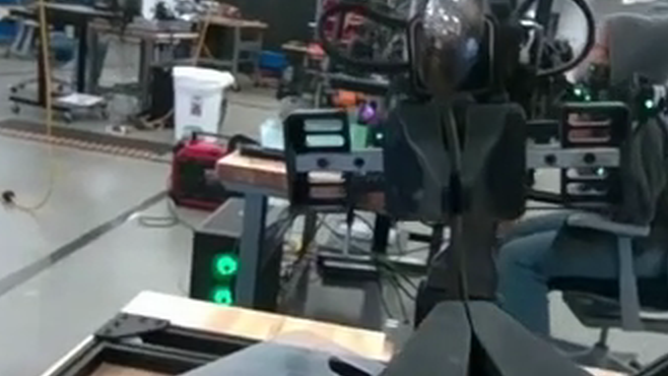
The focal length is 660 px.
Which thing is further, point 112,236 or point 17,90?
point 17,90

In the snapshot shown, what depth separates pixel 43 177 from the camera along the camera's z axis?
4.448 metres

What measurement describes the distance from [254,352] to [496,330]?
0.599m

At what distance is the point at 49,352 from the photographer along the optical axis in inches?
95.52

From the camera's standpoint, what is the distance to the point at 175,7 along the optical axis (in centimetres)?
543.6

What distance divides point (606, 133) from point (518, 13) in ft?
0.283

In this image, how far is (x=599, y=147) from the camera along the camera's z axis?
341 mm

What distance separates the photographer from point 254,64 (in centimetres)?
537.8

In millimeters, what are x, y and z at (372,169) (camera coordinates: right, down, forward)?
(22, -10, 364)

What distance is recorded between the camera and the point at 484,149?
0.314 m

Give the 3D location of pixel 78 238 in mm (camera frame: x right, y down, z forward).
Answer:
(-1301, 266, 3530)

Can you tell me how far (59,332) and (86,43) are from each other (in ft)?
11.942

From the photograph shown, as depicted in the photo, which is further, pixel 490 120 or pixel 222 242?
pixel 222 242

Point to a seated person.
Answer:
(608, 234)

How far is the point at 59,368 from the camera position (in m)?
0.681

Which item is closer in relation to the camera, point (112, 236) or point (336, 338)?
point (336, 338)

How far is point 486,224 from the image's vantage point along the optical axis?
1.066 ft

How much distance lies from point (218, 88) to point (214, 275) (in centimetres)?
295.6
